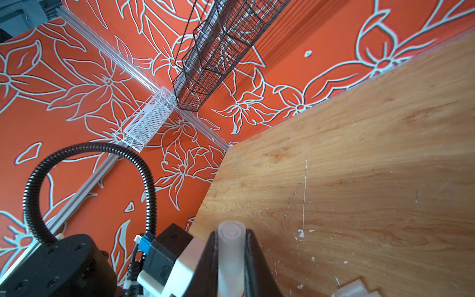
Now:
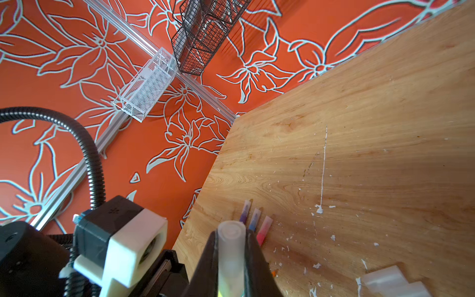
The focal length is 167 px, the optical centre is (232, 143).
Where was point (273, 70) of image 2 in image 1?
[261, 107]
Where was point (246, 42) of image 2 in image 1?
[237, 84]
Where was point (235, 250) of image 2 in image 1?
moved
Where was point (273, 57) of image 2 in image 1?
[261, 97]
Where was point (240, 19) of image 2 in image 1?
[233, 68]
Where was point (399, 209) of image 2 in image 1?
[361, 230]
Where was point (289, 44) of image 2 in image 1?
[273, 87]
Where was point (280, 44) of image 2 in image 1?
[266, 87]
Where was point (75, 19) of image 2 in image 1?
[87, 61]
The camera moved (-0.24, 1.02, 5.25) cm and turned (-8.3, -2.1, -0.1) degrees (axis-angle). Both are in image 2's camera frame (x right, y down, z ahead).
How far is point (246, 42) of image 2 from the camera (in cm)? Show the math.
Same point in image 1: (237, 84)
Lens distortion: small, but non-square pixels can throw off triangulation
Estimated depth ~ 54.5 cm
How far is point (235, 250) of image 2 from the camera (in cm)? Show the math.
Same point in image 1: it moved, so can't triangulate
Estimated depth ~ 8.9 cm
